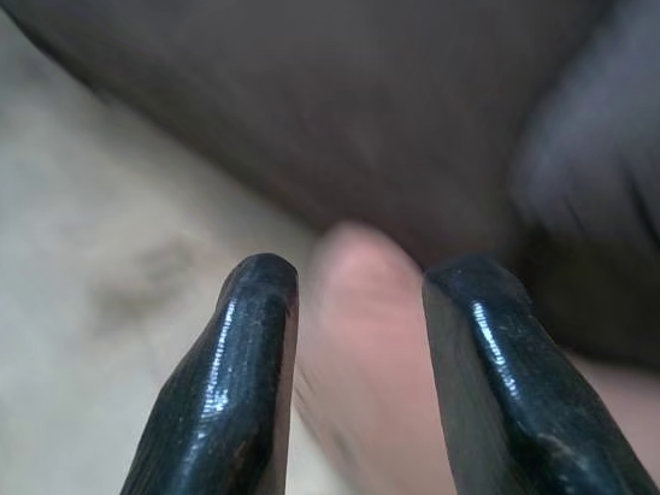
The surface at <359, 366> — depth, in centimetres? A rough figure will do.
48 cm.
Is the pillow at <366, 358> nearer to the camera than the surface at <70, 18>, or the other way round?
The pillow at <366, 358>.
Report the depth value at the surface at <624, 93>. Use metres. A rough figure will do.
0.28 m.
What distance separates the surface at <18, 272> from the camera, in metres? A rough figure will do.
0.92 m.
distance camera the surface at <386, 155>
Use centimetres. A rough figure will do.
43 cm.
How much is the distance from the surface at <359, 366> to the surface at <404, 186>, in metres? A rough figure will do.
0.18 m.
